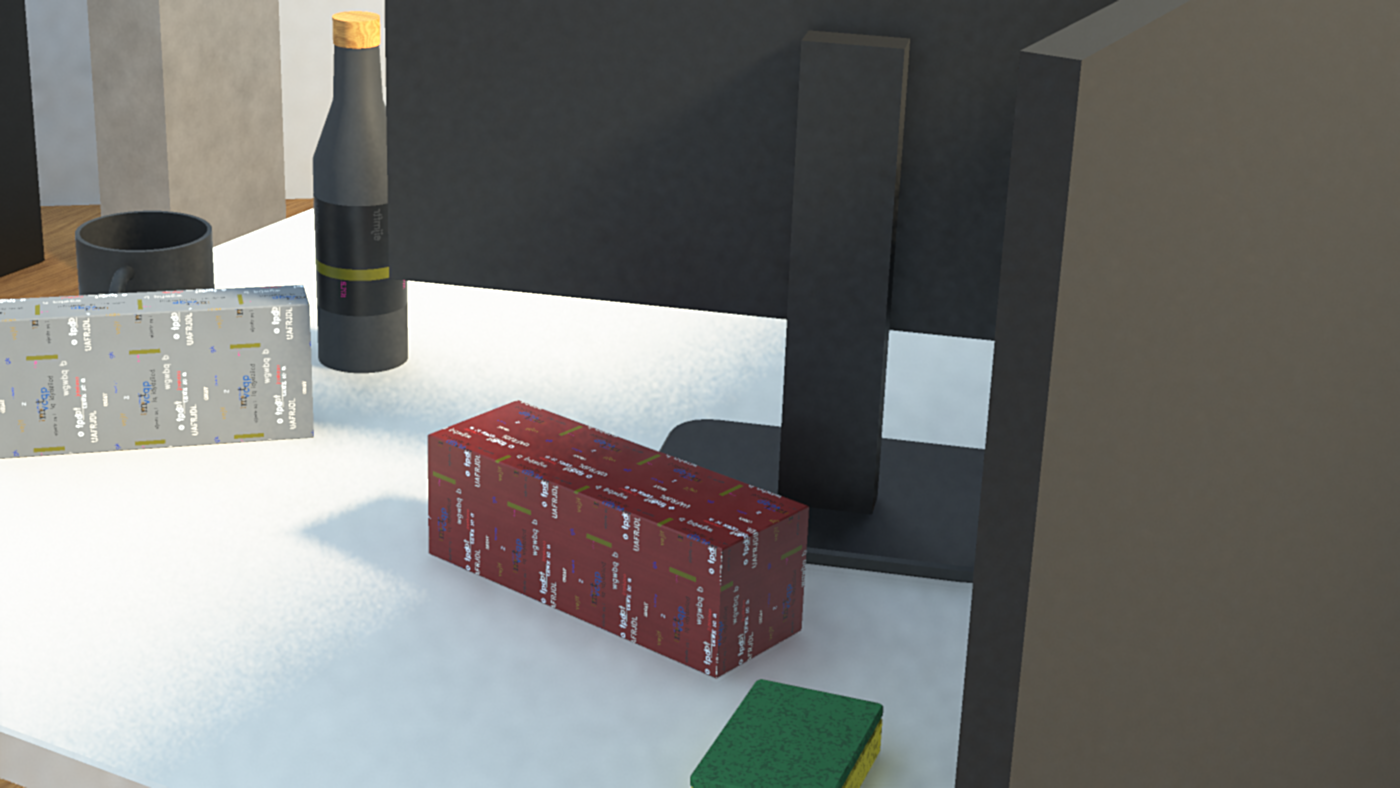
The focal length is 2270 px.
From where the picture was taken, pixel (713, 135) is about 1.26 meters away.
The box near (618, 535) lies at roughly 1.15 meters from the camera.
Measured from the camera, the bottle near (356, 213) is 1.46 meters away.
